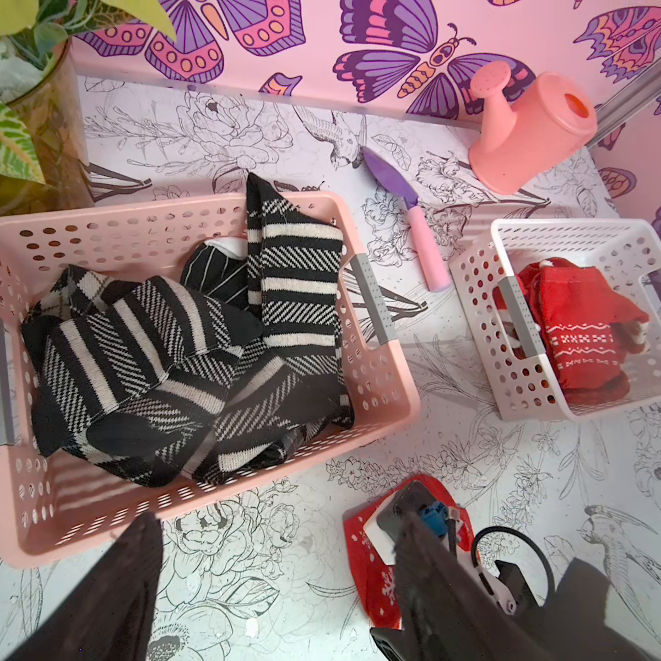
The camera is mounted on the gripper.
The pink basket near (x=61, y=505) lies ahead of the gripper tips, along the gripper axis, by 5.0 inches.
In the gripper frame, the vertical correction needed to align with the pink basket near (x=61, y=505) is 6.0 inches down.
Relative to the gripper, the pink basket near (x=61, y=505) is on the left.
